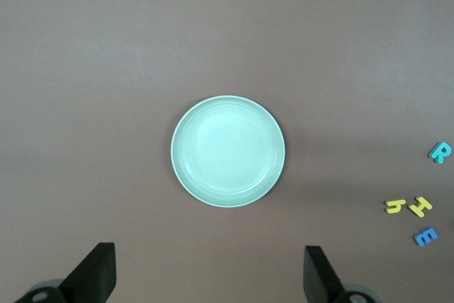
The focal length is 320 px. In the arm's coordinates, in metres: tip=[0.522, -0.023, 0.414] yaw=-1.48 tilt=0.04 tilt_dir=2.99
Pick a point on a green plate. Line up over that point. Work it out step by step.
Green plate: at (226, 150)
Going straight down, the gripper lands at: (227, 146)
Gap right in the picture ≈ -0.002 m
Gap up in the picture ≈ -0.009 m
Picture right, in the arm's axes = (cos(yaw), sin(yaw)) = (cos(-1.48), sin(-1.48)) = (0.091, -0.996)
Picture up, in the arm's axes = (-sin(yaw), cos(yaw)) = (0.996, 0.091)
Move = gap right × picture right + gap up × picture up = -0.002 × (0.091, -0.996) + (-0.009) × (0.996, 0.091) = (-0.009, 0.001) m
Target = tip + move = (0.522, -0.023) + (-0.009, 0.001) = (0.513, -0.022) m
Distance to move = √((-0.009)² + 0.001²) = 0.009 m
Lined up to begin with (within 0.02 m)? 0.009 < 0.02, so yes
